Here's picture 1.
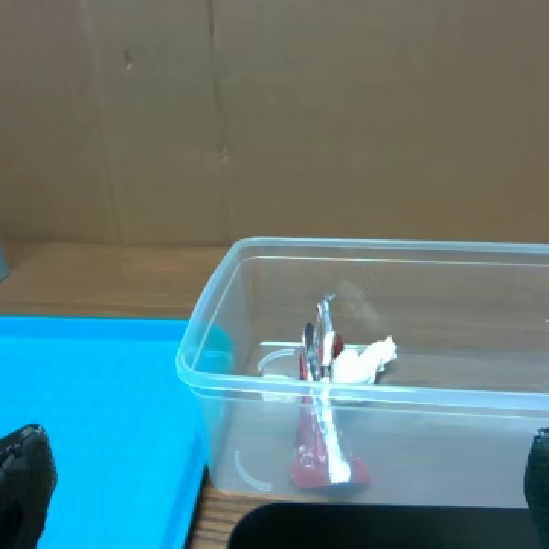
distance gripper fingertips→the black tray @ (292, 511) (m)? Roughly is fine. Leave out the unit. 0.17
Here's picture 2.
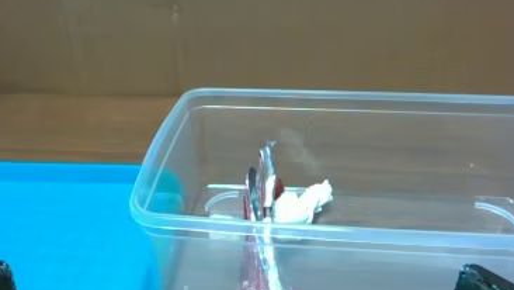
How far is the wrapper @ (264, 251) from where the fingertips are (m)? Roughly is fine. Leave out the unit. 0.16
